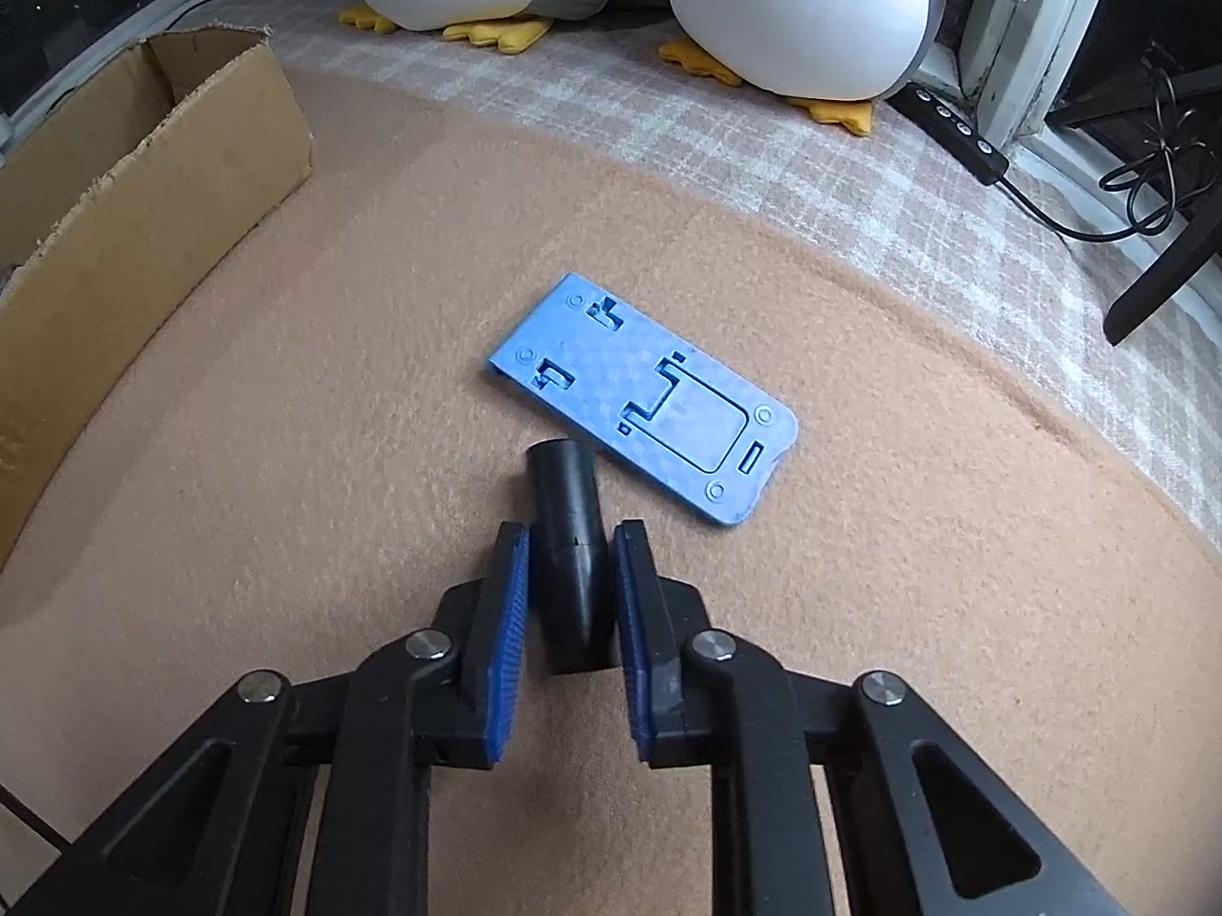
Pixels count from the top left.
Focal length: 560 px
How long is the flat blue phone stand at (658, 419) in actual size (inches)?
3.0 inches or so.
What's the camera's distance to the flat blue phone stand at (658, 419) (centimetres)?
Approximately 13.6 centimetres.
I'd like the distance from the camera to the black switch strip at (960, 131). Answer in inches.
The camera is 7.6 inches from the black switch strip at (960, 131).
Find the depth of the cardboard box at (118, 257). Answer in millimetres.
The cardboard box at (118, 257) sits about 131 millimetres away.
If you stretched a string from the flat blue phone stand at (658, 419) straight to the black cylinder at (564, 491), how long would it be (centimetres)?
The distance is about 3.1 centimetres.
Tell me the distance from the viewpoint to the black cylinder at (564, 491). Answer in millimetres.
121 millimetres, roughly.
